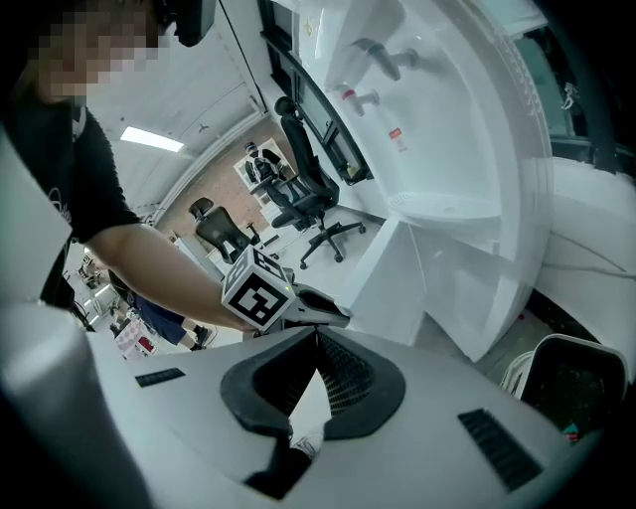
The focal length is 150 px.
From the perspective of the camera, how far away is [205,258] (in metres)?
3.14

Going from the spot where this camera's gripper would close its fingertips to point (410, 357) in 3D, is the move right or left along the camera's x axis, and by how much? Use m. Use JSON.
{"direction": "right", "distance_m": 0.053}

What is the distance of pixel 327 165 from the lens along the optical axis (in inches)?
87.73

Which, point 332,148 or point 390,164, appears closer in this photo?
point 390,164

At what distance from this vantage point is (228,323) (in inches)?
7.47

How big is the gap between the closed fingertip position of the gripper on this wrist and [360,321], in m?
0.18

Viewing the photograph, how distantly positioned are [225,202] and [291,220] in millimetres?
2959

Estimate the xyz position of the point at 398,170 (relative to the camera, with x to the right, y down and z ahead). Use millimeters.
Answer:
(160, -164, 257)

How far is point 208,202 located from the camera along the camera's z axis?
1433 millimetres

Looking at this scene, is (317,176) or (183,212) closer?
(317,176)

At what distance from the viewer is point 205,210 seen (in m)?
1.43

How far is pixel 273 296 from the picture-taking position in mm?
162

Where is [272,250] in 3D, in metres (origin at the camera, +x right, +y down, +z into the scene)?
(-0.805, -0.057, 2.593)

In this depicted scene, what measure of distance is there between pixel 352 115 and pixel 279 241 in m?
2.73

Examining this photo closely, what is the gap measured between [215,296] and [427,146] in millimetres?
370

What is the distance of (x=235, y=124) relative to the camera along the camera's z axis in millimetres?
2378

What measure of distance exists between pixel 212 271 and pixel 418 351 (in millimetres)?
4014

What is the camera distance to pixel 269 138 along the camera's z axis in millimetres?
2697

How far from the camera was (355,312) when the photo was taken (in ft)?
0.79

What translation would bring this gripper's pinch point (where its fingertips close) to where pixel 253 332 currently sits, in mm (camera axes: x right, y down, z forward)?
(-91, 67, 97)

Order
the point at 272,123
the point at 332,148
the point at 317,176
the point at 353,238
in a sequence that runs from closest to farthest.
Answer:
the point at 317,176
the point at 353,238
the point at 332,148
the point at 272,123

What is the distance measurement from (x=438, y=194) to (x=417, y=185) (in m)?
0.05

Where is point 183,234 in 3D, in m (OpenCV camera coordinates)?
(-3.536, -0.501, 3.158)

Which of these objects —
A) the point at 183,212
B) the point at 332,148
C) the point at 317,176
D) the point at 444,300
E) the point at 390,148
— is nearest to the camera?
the point at 390,148

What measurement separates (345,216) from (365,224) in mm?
554

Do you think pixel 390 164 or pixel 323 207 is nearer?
pixel 390 164

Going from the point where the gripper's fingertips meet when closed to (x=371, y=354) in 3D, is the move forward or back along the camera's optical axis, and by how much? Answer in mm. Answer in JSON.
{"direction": "back", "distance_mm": 40}
